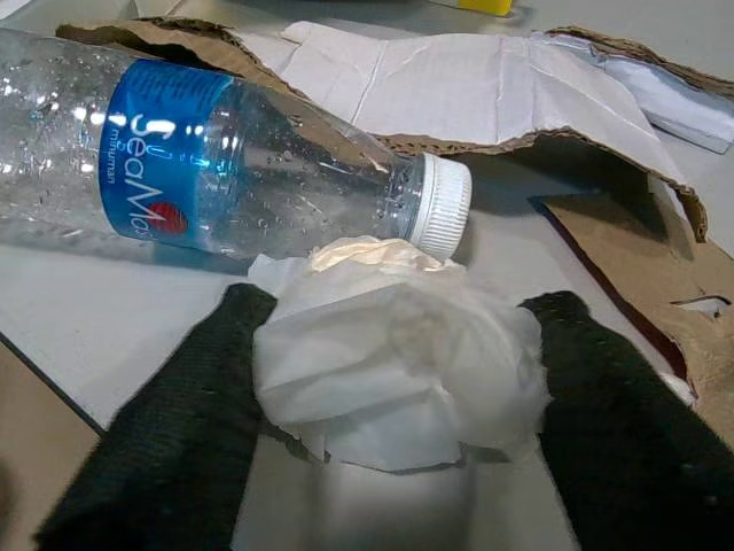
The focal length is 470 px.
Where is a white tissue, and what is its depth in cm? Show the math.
Pixel: (391, 362)
Edges: (255, 362), (540, 342)
Apparent size = √((540 - 255)² + (362 - 342)²) = 286 px
Actual size ≈ 5.0 cm
Distance = focal length × actual size / apparent size = 470 × 5.0 / 286 = 8.2 cm
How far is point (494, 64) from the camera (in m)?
0.194
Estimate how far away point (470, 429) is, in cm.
8.5
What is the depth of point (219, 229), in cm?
11.9
